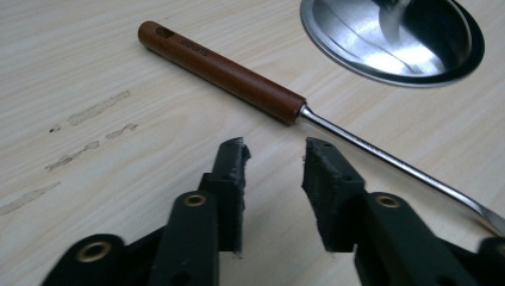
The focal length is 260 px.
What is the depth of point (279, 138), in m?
0.157
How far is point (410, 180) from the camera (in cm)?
14.5
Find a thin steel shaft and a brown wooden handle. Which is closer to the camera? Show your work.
Thin steel shaft: pixel (490, 218), depth ≈ 13.2 cm
Brown wooden handle: pixel (237, 80), depth ≈ 16.1 cm
Compare the depths: 13.2 < 16.1
Answer: thin steel shaft
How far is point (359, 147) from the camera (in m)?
0.148
